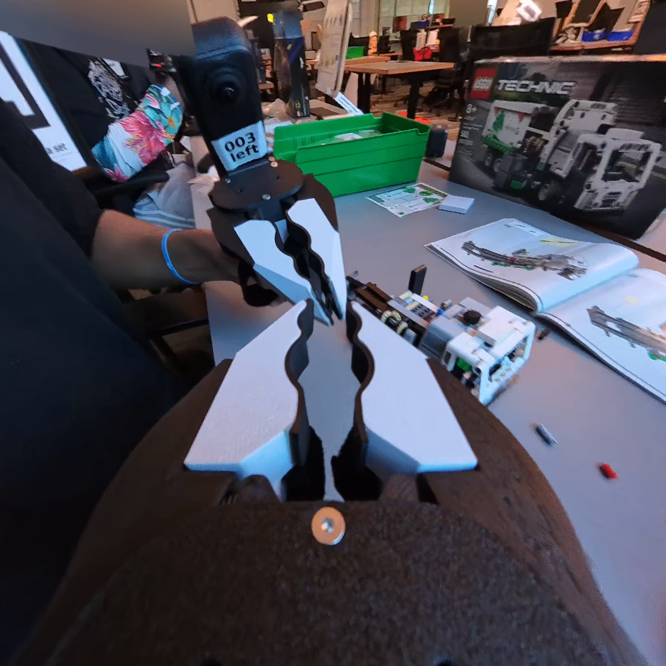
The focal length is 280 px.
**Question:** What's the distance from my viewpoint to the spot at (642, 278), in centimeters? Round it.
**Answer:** Approx. 33 centimeters.

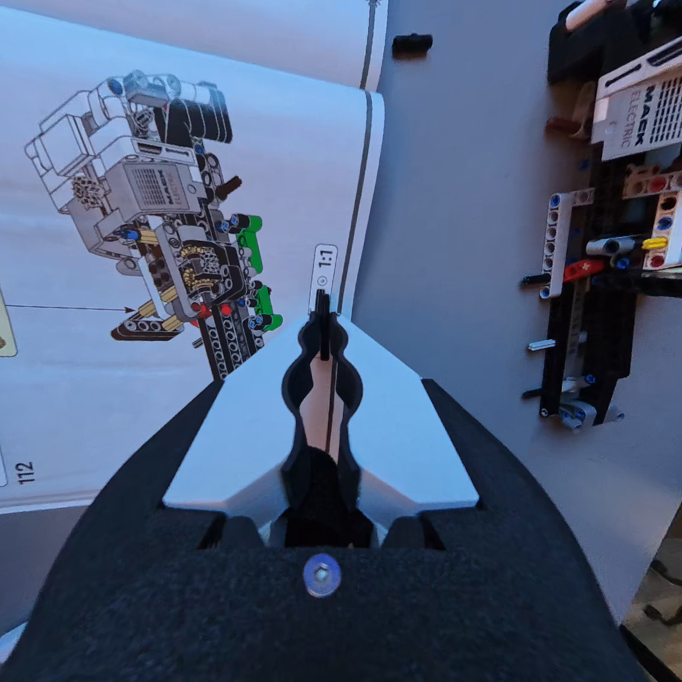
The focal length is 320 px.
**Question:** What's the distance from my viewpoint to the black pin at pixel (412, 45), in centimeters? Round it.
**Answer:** Approx. 14 centimeters.

